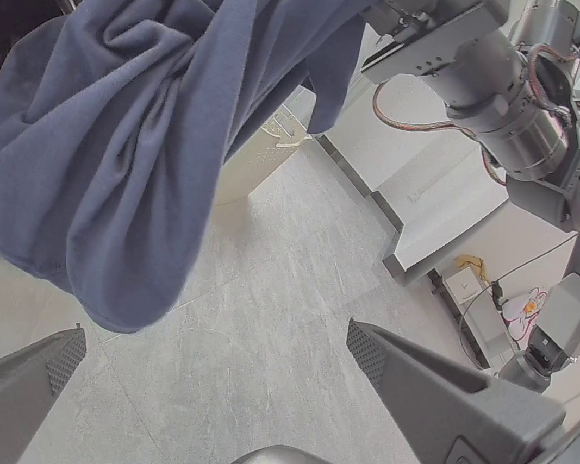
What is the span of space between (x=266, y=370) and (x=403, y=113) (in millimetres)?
2195

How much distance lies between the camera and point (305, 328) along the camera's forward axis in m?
0.953

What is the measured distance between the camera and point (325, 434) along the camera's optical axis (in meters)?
0.760

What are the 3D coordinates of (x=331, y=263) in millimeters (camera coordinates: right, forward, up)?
(192, 1341, -147)

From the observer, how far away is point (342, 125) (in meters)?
2.361

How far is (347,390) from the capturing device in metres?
0.938

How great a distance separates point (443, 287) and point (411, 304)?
2.295 feet

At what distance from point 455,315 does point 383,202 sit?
1.225 metres

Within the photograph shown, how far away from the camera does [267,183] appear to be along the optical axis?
1338 millimetres

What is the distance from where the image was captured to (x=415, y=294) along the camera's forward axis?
6.845 feet

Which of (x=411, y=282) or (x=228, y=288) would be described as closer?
(x=228, y=288)

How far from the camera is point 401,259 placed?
1.831 meters

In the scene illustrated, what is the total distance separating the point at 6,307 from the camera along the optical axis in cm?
33.2

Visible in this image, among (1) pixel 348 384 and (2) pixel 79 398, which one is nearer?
(2) pixel 79 398

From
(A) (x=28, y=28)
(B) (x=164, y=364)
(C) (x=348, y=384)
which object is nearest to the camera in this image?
(A) (x=28, y=28)

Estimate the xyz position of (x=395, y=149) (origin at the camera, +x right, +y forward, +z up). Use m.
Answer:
(0.898, 2.287, 0.652)

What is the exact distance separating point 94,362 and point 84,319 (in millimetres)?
88

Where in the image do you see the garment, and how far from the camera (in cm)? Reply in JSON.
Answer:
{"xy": [147, 87], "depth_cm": 10.0}
